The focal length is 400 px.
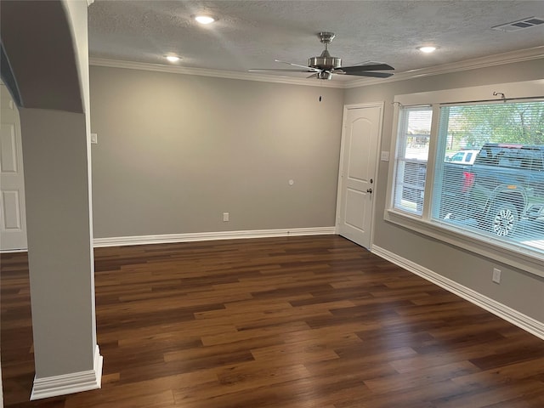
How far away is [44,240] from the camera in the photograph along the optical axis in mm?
2211

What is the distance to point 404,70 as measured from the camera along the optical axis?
4738 millimetres

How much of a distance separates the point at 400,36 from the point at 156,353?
3.06 metres

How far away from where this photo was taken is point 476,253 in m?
4.01

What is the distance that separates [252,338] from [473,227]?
2553 mm

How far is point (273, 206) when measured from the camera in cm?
609

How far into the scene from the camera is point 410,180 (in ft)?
16.3

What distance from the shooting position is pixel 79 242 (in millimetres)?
2268

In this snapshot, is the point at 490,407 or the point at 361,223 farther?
the point at 361,223

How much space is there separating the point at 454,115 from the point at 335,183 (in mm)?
2414

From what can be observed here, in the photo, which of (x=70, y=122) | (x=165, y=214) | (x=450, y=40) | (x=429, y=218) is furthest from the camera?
(x=165, y=214)

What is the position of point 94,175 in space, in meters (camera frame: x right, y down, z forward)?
(-2.29, -0.37, 5.17)

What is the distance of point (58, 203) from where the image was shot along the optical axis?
2.19 m

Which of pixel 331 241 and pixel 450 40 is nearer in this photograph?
pixel 450 40

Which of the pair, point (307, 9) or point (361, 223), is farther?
point (361, 223)

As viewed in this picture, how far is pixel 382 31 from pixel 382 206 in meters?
2.82

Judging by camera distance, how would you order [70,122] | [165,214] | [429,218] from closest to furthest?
[70,122] < [429,218] < [165,214]

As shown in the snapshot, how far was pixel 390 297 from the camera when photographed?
4059mm

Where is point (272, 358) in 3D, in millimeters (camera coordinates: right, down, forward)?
(3, 1116, 2889)

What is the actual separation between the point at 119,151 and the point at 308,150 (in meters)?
2.72

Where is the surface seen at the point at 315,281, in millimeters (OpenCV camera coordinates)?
(485, 862, 4426)

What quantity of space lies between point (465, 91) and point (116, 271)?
13.7 ft

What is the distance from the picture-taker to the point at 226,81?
5.52 m
